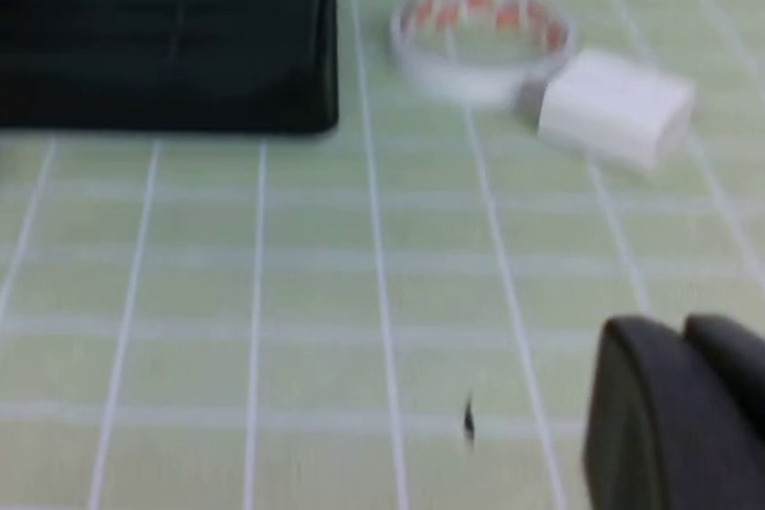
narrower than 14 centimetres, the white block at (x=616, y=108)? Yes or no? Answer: Yes.
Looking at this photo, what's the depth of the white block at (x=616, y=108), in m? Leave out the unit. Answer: 0.480
